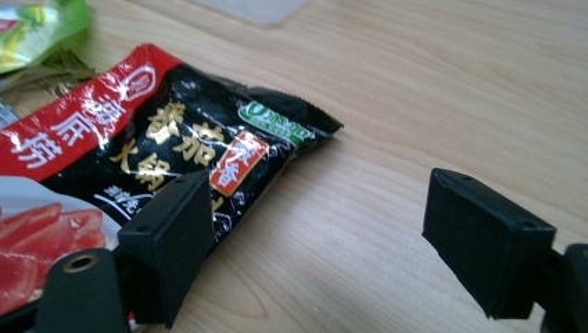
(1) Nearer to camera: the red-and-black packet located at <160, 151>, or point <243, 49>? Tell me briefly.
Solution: The closer one is the red-and-black packet located at <160, 151>.
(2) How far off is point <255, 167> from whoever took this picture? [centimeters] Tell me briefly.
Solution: Roughly 10.3 centimeters.
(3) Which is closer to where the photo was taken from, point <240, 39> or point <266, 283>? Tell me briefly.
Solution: Point <266, 283> is nearer the lens.
